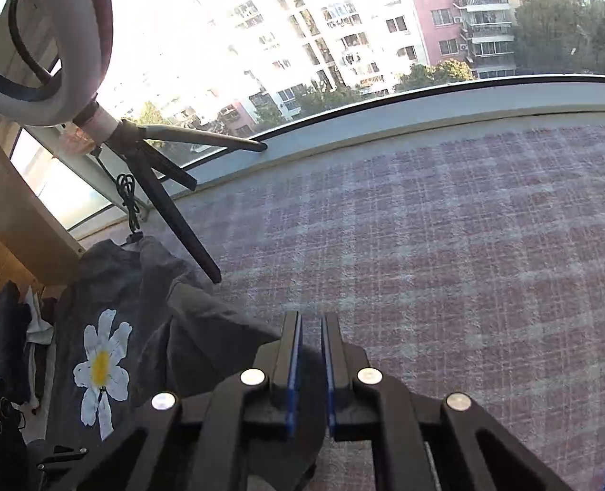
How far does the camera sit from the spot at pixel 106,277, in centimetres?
Looks like 40.8 centimetres.
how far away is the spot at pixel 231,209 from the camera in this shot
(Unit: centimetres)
That's 36.3 centimetres.
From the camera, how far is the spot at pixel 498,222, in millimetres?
Its depth is about 204 millimetres.
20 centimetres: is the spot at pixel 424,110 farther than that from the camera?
Yes.
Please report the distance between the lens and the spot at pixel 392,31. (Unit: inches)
Somewhere near 10.0 inches.
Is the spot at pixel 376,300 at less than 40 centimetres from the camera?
Yes.
